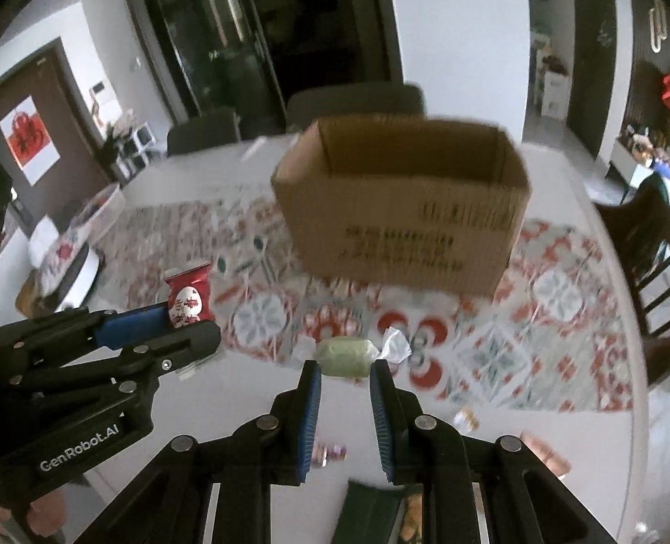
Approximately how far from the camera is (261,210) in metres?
0.49

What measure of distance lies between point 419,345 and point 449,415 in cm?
7.9

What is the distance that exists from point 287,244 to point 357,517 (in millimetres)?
353

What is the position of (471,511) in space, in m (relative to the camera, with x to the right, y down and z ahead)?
(0.029, 0.050, 0.039)

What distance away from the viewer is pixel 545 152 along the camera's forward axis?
18.63 inches

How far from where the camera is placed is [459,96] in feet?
3.48

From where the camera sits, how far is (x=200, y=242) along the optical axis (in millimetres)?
472

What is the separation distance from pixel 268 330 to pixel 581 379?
0.36 m

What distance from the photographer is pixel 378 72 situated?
1.24m

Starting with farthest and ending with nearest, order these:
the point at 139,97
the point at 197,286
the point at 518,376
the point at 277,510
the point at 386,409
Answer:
the point at 139,97, the point at 518,376, the point at 277,510, the point at 197,286, the point at 386,409

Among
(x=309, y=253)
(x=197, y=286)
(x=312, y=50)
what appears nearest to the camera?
(x=197, y=286)

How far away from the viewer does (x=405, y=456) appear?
63 millimetres

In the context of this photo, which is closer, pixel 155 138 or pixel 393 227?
pixel 393 227

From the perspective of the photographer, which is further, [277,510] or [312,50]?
[312,50]

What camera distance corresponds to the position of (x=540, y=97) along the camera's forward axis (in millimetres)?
2194

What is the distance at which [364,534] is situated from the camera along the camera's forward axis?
0.526ft

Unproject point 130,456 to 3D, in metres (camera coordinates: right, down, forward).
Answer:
(-0.267, 0.227, 0.238)

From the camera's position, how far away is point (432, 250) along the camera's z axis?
0.26 meters

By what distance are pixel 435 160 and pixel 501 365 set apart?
0.25 meters

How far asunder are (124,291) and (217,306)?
25.8cm

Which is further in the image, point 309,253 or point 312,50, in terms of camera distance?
point 312,50

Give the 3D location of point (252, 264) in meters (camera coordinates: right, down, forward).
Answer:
(-0.118, -0.012, 0.402)

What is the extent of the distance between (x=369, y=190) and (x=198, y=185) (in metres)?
0.58
